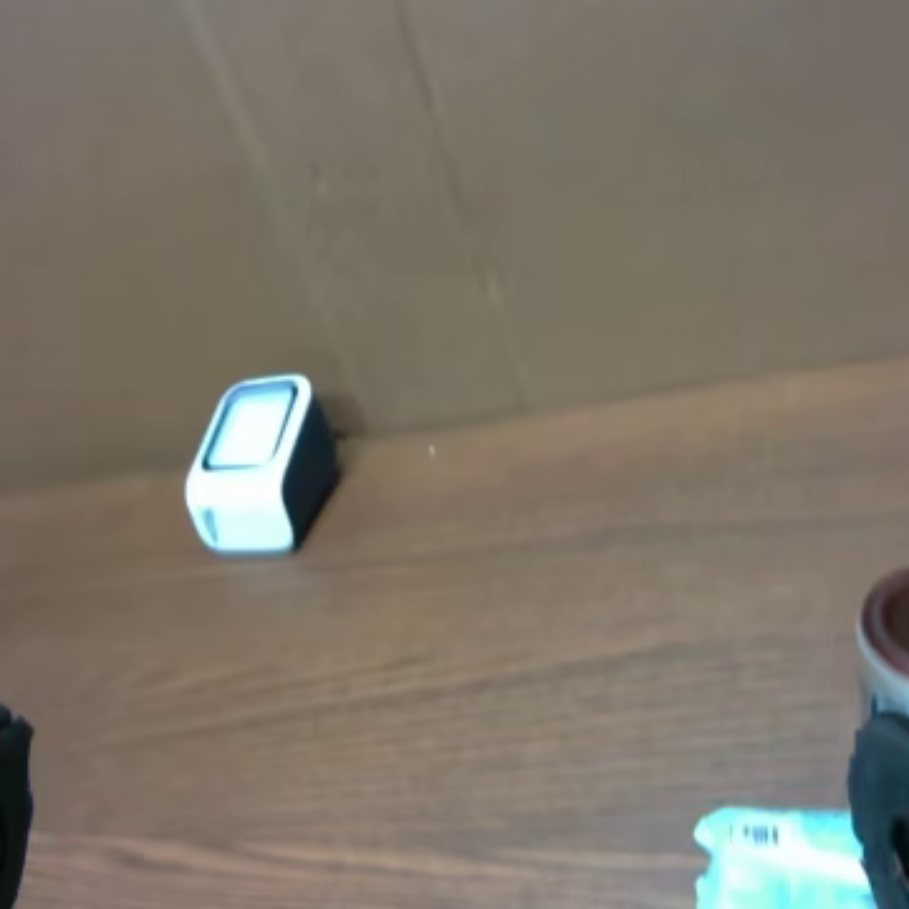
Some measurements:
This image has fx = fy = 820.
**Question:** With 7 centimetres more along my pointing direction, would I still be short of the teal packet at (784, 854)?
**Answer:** yes

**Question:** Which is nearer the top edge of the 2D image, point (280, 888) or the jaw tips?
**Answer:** The jaw tips are closer to the top edge than point (280, 888).

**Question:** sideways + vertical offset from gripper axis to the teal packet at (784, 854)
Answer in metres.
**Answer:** Shift 0.127 metres to the right and 0.206 metres down.

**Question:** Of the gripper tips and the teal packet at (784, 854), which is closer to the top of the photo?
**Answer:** The gripper tips are closer to the top edge than the teal packet at (784, 854).

